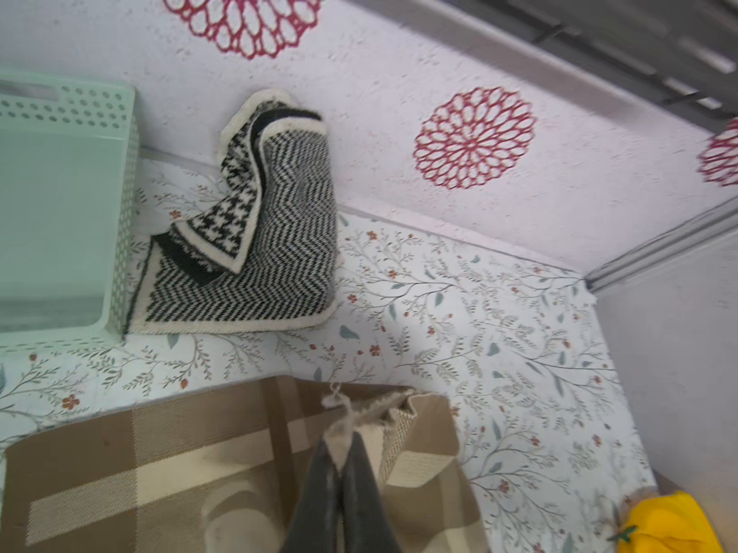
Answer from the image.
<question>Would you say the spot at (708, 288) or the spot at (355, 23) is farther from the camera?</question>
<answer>The spot at (708, 288)</answer>
